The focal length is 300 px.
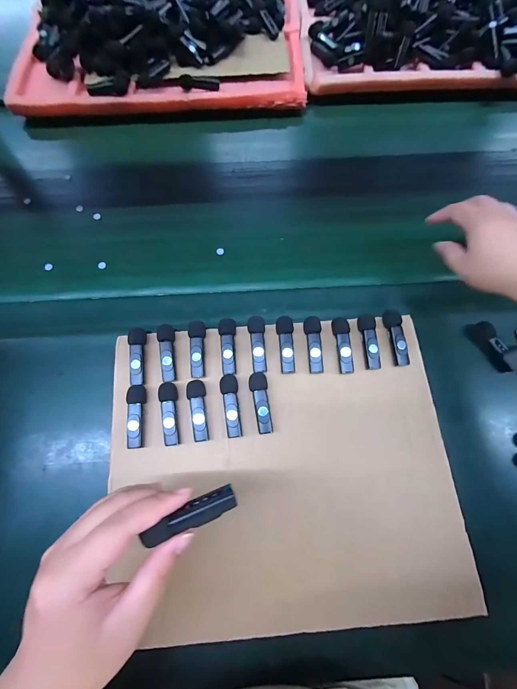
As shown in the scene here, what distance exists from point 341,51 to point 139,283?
21.09 inches

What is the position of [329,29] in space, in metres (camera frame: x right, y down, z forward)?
(0.126, -0.558, 0.538)

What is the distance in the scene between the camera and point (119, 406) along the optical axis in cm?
33.6

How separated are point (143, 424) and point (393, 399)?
10.73 inches

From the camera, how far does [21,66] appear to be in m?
0.506

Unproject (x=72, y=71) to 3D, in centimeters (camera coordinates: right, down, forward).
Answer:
(-31.5, -46.3, 51.4)

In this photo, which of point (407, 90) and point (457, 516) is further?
point (407, 90)

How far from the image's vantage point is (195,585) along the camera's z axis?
0.269 meters

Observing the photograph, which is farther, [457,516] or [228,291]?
[228,291]

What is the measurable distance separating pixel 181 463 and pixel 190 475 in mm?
15

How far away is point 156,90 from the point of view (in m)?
0.489

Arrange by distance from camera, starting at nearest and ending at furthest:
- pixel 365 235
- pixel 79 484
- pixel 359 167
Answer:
pixel 79 484
pixel 365 235
pixel 359 167

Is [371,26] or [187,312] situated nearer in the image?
[187,312]

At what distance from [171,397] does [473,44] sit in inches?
29.54

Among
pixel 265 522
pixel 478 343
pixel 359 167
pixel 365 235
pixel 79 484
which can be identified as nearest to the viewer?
pixel 265 522

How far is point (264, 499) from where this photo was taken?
0.996ft

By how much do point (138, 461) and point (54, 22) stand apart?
740 mm

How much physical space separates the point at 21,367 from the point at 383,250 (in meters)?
0.500

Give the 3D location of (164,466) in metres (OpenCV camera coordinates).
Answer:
(-0.098, 0.127, 0.315)

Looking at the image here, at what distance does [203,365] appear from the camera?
13.28 inches

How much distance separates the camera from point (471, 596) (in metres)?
0.279

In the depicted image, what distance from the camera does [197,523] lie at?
7.84 inches

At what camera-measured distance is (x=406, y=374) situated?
0.337 m
